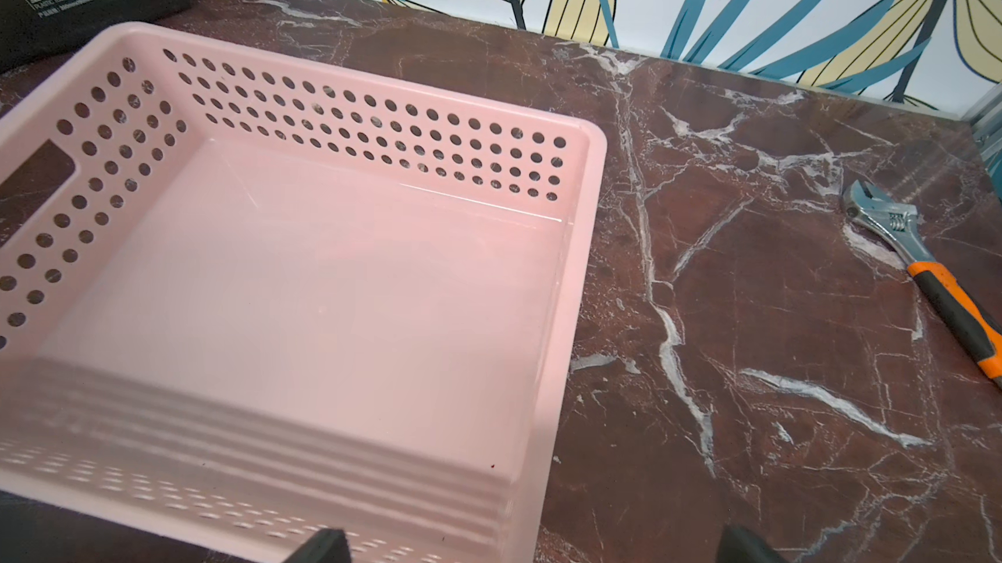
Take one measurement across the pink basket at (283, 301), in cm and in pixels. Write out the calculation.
Real size ≈ 26.4 cm
Edge pixels: (213, 547), (319, 64)
Size in pixels = sqrt((319 - 213)^2 + (547 - 64)^2) = 494 px
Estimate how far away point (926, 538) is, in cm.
24.2
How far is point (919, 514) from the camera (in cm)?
24.7
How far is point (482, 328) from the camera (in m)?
0.28
